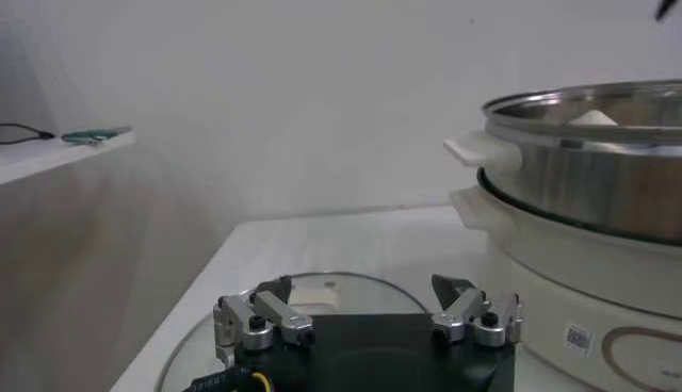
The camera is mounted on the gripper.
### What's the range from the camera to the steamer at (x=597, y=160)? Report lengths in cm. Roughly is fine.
About 23 centimetres from the camera.

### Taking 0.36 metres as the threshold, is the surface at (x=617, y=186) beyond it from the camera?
No

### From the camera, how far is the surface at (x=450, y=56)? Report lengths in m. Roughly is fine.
The camera is 0.60 metres from the surface at (x=450, y=56).

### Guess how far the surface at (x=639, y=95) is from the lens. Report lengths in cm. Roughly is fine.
Around 41 centimetres.

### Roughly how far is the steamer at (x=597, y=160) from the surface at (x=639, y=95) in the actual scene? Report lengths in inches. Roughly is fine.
I'd say 11 inches.

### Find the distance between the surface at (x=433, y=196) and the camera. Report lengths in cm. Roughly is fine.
Approximately 69 centimetres.

